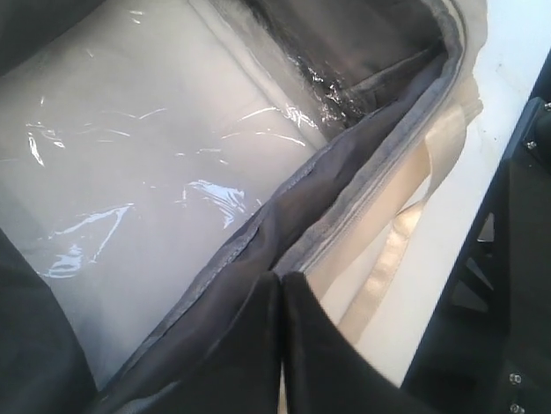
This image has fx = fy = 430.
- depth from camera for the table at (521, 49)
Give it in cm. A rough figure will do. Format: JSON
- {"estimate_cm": 58}
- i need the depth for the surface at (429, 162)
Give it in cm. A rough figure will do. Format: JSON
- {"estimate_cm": 27}
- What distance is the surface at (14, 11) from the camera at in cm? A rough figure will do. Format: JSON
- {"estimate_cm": 22}
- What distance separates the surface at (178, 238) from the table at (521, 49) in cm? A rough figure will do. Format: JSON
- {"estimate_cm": 54}
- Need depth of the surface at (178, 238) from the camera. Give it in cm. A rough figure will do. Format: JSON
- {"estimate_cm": 29}
